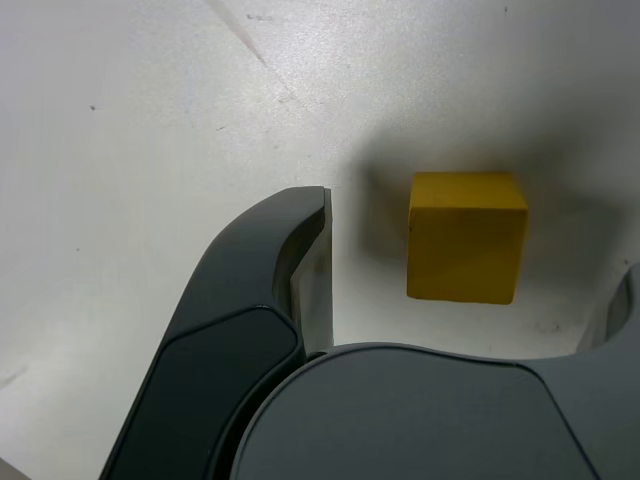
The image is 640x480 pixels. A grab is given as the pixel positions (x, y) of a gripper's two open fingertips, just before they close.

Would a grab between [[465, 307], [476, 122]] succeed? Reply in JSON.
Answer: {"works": true}

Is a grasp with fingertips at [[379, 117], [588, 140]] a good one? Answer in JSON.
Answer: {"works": false, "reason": "misses"}

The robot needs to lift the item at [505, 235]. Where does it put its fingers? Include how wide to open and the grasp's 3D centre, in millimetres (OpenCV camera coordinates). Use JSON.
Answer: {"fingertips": [[383, 219], [534, 228]], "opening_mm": 64, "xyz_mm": [62, -7, 172]}

